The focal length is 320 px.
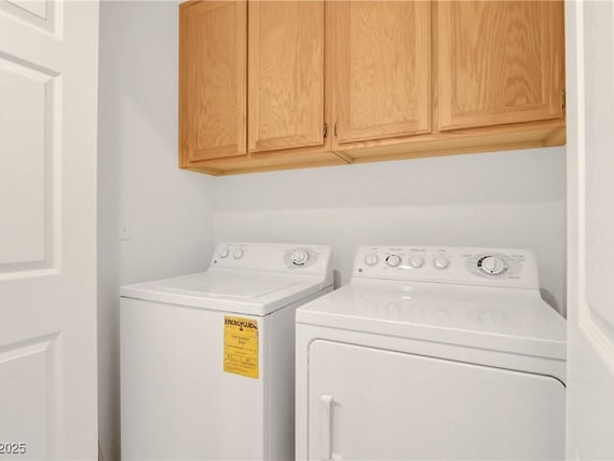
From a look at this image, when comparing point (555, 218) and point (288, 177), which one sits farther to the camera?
point (288, 177)

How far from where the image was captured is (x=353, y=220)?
1.71 metres

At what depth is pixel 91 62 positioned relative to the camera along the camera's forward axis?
1.10m

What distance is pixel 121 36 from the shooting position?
1.51 meters

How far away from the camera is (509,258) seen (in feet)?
4.11

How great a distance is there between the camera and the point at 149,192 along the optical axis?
5.38 ft

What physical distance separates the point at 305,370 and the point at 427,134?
38.7 inches

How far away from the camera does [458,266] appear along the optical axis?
131 cm

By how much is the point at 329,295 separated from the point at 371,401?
1.34 feet

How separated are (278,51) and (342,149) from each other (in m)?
0.56

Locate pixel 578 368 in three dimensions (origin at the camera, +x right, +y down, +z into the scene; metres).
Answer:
(0.41, 0.21, 0.48)

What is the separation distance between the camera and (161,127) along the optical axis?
1694mm

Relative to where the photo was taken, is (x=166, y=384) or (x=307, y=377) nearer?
(x=307, y=377)

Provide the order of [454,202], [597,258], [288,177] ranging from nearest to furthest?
[597,258] < [454,202] < [288,177]

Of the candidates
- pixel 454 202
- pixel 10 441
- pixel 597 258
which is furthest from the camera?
pixel 454 202

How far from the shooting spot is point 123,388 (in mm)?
1335

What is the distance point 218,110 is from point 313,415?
56.0 inches

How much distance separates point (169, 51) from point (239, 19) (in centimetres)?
44

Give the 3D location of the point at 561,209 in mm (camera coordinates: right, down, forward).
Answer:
(1065, -86, 1339)

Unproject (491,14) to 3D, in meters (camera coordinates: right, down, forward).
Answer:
(0.66, -0.78, 1.15)

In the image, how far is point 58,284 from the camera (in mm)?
1013

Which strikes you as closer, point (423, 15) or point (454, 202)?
point (423, 15)

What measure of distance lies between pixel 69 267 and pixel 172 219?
2.44 ft
